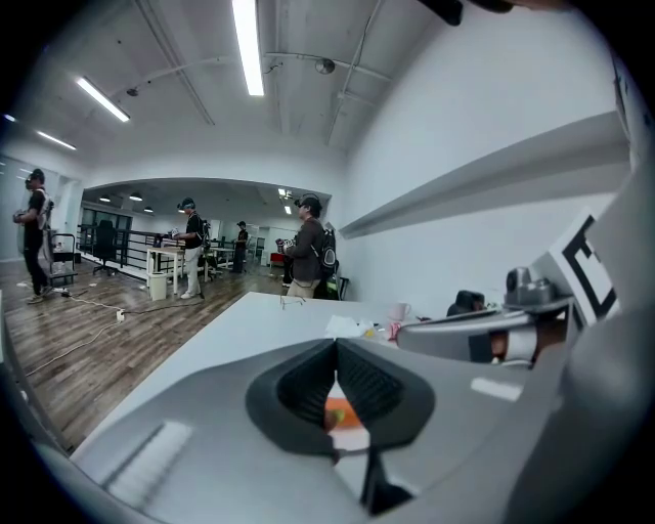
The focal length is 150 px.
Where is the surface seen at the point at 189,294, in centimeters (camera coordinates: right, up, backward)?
(-226.1, -52.3, -196.6)

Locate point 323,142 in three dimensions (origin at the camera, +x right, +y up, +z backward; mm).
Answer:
(-114, 2253, -2492)

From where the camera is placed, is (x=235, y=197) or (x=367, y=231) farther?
(x=235, y=197)

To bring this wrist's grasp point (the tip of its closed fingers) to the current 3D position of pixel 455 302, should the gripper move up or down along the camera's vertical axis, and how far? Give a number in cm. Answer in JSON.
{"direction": "down", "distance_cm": 7.8}

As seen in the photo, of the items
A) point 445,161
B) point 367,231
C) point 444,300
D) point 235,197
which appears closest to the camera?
point 445,161

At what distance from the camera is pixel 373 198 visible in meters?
1.366

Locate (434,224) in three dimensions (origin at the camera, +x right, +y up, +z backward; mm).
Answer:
(634, 227, -822)

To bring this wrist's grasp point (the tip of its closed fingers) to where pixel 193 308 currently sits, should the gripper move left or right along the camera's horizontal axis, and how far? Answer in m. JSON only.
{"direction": "left", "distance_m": 1.917}

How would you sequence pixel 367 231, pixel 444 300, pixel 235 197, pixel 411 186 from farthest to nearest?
1. pixel 235 197
2. pixel 367 231
3. pixel 411 186
4. pixel 444 300

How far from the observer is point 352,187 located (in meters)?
2.053

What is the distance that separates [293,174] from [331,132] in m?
0.965

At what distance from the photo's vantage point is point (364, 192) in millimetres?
1583

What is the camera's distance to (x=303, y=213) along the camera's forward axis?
149.0 cm

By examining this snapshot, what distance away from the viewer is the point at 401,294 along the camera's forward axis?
3.402 feet

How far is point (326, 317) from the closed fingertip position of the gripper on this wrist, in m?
0.565

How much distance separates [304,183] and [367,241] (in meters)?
1.589

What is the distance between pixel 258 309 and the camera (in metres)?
0.607

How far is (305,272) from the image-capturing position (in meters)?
1.355

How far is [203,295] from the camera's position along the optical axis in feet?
6.963

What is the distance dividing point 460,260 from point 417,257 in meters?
0.320

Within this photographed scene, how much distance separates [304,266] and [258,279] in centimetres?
305.3

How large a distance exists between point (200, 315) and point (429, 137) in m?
2.835

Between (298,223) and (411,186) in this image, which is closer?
(411,186)

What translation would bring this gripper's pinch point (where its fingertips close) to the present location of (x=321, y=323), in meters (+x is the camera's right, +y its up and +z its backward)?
(-0.040, -0.190, -0.469)

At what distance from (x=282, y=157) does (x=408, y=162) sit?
2343 millimetres

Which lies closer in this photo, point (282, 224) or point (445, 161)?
point (445, 161)

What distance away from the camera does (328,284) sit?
4.796 ft
